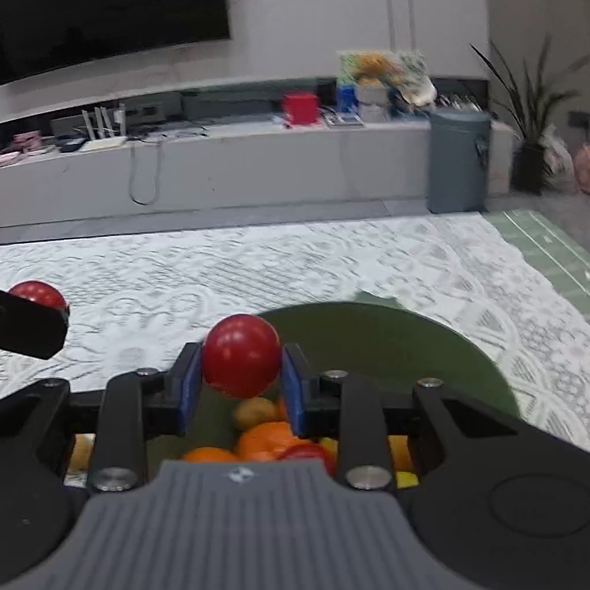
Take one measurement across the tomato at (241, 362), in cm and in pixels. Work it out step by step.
True size ≈ 2.8 cm
Opposite edges: (241, 314), (241, 398)
Apparent size = 398 − 314 = 84 px
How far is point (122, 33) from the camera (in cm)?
166.9
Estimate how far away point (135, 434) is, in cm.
7.1
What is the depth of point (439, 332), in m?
0.25
